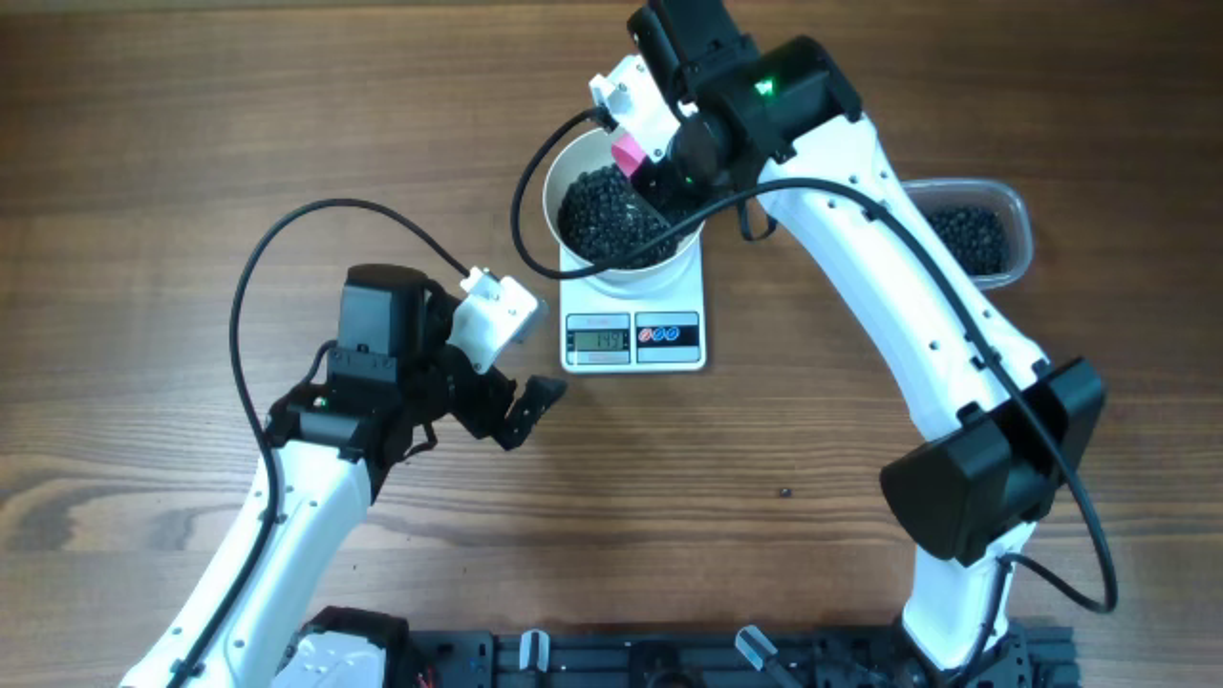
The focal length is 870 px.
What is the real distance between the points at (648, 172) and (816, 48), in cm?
19.3
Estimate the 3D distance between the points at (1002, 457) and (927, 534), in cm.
9.2
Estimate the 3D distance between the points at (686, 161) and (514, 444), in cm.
27.8
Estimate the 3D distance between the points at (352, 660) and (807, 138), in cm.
48.3
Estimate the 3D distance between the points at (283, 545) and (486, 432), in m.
0.248
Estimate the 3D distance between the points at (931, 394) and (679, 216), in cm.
27.3
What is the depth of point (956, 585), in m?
0.563
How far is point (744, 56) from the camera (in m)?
0.549
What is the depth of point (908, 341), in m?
0.458
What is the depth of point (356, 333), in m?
0.610
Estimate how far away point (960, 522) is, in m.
0.459
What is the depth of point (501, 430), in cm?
74.3
